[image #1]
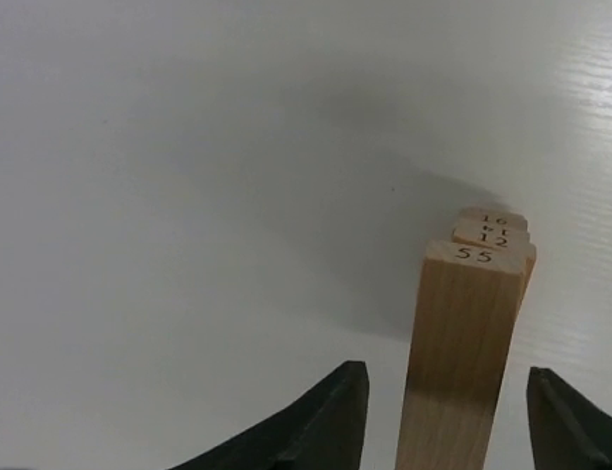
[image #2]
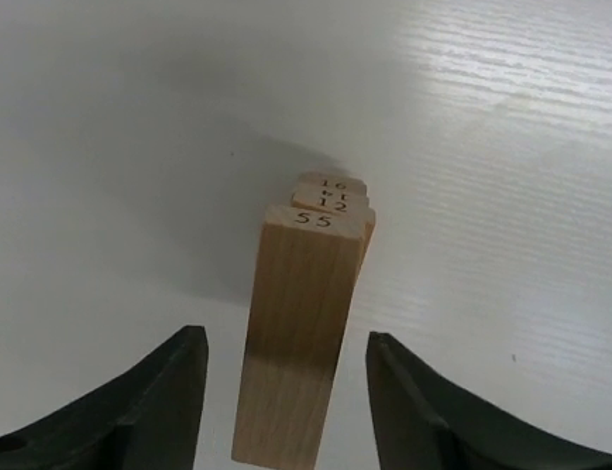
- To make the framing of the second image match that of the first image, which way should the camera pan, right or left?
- Left
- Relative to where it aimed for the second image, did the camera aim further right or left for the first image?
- Left
